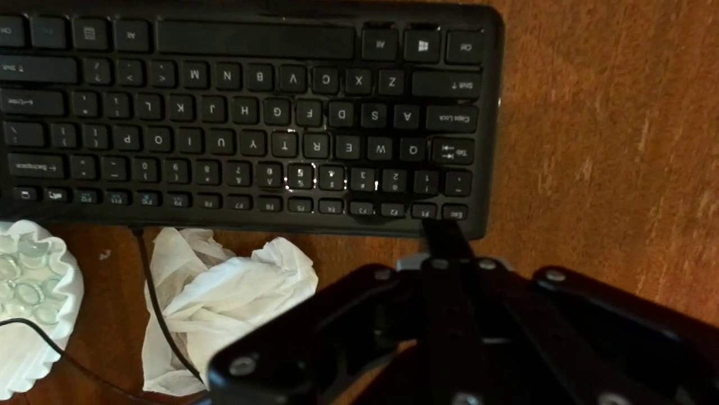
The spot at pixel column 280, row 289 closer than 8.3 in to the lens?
Nope

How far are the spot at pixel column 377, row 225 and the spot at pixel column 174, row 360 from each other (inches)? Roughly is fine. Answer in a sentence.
The 3D distance between the spot at pixel column 377, row 225 and the spot at pixel column 174, row 360 comes to 7 in.

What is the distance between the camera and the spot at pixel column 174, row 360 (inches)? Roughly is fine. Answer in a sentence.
From where the picture was taken, the spot at pixel column 174, row 360 is about 12 in away.

